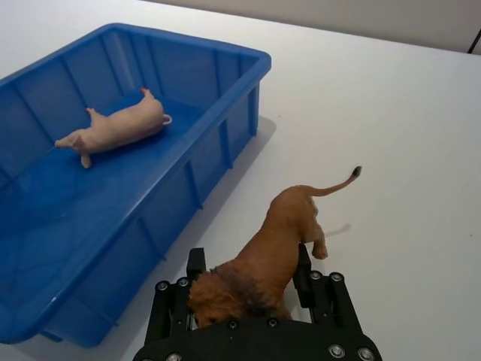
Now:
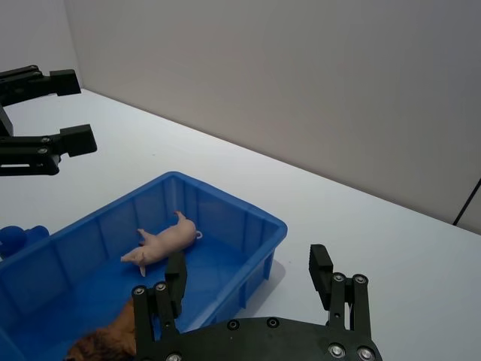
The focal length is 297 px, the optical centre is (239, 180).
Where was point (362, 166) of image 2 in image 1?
[355, 1]
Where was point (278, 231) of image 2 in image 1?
[259, 62]
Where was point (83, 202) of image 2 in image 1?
hidden
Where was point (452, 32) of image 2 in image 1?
out of view
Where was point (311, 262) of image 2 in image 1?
on the gripper
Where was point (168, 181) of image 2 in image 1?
[109, 37]
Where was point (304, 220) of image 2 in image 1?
[291, 73]
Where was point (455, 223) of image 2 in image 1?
[470, 51]
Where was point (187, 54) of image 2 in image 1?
out of view
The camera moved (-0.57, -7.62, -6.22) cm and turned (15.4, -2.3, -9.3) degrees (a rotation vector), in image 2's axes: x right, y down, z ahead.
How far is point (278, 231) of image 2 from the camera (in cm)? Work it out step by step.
In image 1: (259, 62)
Lens distortion: small
With the camera's turn undone = (259, 62) rotated by (-15.4, 2.3, 9.3) degrees = (281, 152)
Parallax in y = 152 - 231 = -79 px
Pixels from centre = 152 - 180 = -28 px
Depth = (focal length * move down - pixels from centre * move ahead) / parallax = (297 * (-7.62) - (-28) * (-6.22)) / (-79) = (-2263.14 - 174.16) / (-79) = -2437.3 / (-79) = 30.9 cm
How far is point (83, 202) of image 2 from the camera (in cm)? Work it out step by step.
In image 1: hidden, so can't triangulate
Depth ≈ 45.0 cm
